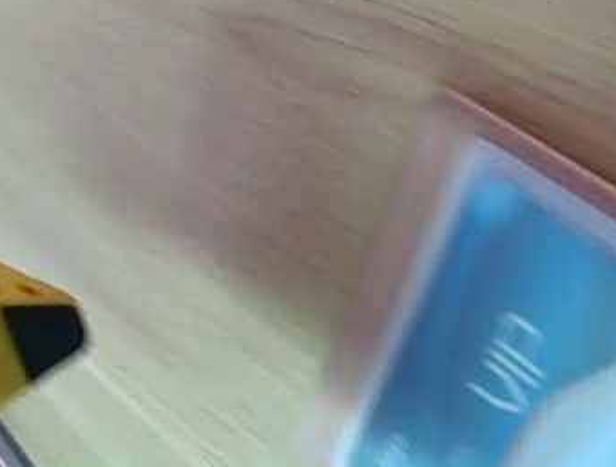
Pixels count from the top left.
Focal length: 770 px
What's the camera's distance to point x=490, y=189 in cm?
15.1 cm or so.

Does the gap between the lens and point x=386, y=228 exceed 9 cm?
yes

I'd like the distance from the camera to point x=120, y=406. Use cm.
Approximately 27.3 cm.

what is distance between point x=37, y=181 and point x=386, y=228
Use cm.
The distance is about 17.1 cm.

